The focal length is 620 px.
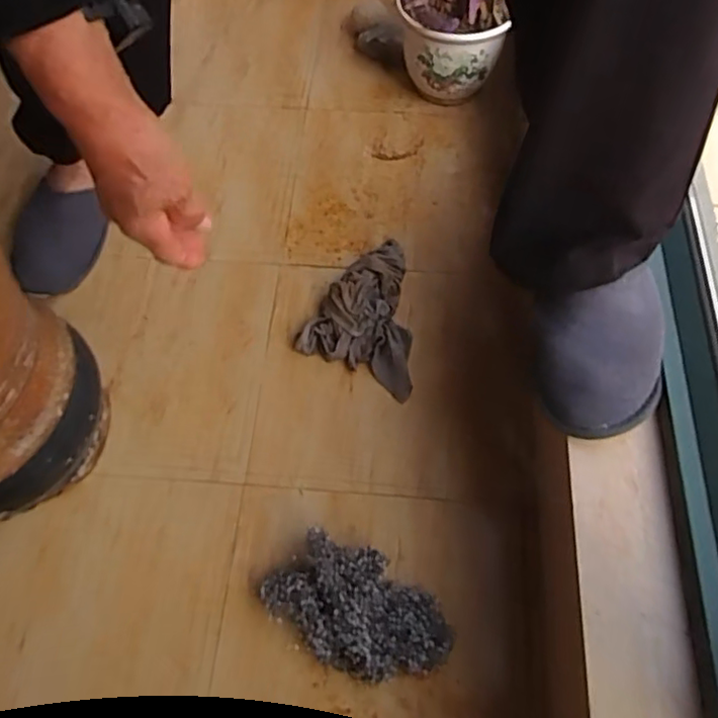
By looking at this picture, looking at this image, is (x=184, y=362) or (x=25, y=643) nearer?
(x=25, y=643)

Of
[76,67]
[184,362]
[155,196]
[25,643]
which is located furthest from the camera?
[184,362]

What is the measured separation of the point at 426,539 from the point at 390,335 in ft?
0.786

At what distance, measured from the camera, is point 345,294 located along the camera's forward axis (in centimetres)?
74.2

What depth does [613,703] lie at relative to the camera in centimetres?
43.0

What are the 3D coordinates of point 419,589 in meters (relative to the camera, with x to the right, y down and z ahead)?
(0.059, 0.227, 0.608)

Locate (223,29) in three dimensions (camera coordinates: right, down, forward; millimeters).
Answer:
(-230, -560, 1049)

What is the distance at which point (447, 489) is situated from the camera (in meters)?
0.665

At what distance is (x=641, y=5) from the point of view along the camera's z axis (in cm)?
33.3

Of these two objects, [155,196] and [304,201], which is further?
[304,201]

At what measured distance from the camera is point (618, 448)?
51.8 cm

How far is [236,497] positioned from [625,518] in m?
0.386

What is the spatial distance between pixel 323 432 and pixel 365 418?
0.167 feet

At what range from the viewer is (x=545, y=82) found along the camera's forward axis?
37.4cm

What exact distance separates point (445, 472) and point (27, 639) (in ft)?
1.475

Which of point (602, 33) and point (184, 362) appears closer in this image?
point (602, 33)

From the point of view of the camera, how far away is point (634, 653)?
445mm

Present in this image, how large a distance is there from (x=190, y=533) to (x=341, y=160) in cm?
55.5

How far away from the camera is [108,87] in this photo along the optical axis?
35.7 cm

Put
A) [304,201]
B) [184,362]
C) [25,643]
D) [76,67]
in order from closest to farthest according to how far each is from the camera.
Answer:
[76,67] → [25,643] → [184,362] → [304,201]

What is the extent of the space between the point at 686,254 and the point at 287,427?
44.2 cm

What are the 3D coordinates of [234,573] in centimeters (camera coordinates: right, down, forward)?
(-12.7, 21.8, 62.7)

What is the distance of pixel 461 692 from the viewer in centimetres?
57.3
